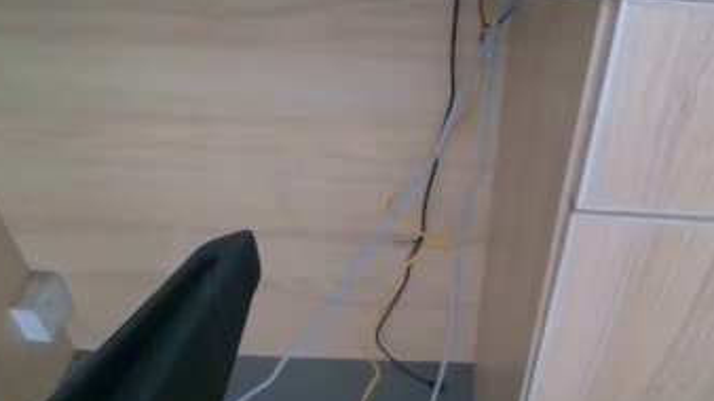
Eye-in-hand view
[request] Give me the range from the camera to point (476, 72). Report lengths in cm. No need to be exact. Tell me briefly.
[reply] Point (476, 72) appears at a camera distance of 87 centimetres.
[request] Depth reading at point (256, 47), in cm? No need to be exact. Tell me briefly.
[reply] The distance between the lens and point (256, 47) is 92 centimetres.
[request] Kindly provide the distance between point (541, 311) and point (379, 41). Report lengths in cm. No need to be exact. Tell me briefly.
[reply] The 3D distance between point (541, 311) and point (379, 41) comes to 55 centimetres.
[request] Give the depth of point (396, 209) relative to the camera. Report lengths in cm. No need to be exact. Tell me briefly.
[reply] Looking through the camera, point (396, 209) is about 105 centimetres away.
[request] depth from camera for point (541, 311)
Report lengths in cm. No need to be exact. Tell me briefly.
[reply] Point (541, 311) sits 41 centimetres from the camera.
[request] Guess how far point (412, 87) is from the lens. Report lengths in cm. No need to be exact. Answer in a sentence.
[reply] As far as I can tell, point (412, 87) is 92 centimetres from the camera.
